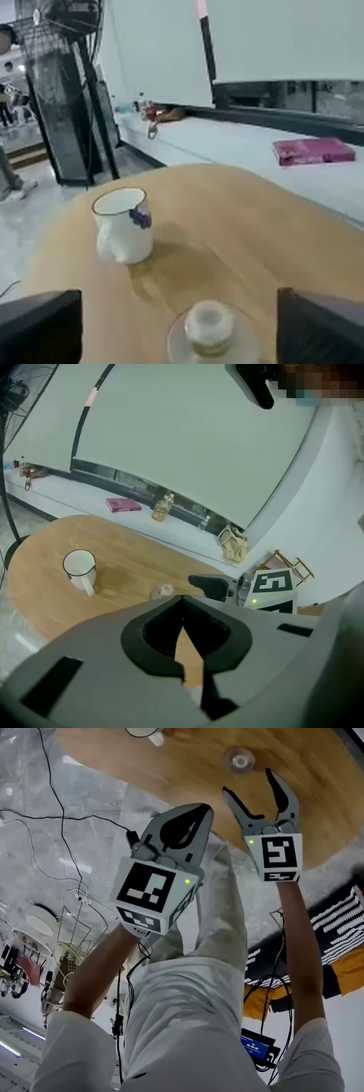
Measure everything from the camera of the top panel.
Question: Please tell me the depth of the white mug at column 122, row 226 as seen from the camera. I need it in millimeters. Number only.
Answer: 298

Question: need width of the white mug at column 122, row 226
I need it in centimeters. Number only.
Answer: 7.0

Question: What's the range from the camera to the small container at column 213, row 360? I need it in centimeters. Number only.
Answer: 13.3

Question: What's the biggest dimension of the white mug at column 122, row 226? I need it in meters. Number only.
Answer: 0.109

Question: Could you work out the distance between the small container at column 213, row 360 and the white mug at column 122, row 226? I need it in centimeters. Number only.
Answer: 19.6

